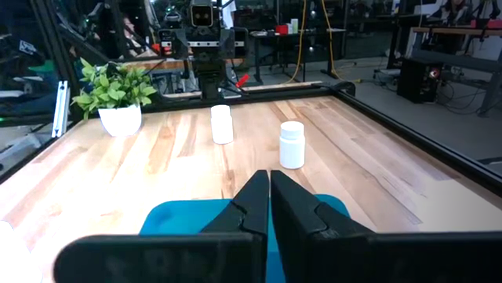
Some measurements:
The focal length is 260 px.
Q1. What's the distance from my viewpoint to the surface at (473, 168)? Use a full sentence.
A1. Judging by eye, the surface at (473, 168) is 36.7 centimeters from the camera.

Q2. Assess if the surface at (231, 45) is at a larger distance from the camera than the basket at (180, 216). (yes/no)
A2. Yes

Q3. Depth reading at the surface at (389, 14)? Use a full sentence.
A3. The camera depth at the surface at (389, 14) is 418.0 centimeters.

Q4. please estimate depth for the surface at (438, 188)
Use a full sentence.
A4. The surface at (438, 188) sits 35.2 centimeters from the camera.

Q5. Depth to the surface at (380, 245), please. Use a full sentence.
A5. The range from the camera to the surface at (380, 245) is 3.5 centimeters.

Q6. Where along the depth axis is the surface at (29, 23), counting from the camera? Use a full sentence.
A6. Along the camera's viewing axis, the surface at (29, 23) is 64.2 centimeters out.

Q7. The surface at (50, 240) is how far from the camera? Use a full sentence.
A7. The distance from the camera to the surface at (50, 240) comes out to 30.3 centimeters.

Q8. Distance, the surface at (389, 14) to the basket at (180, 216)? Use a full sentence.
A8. Measured point to point, the surface at (389, 14) and the basket at (180, 216) are 508.3 centimeters apart.

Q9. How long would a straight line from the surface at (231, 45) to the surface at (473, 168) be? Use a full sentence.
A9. Between the surface at (231, 45) and the surface at (473, 168), the distance is 46.7 centimeters.

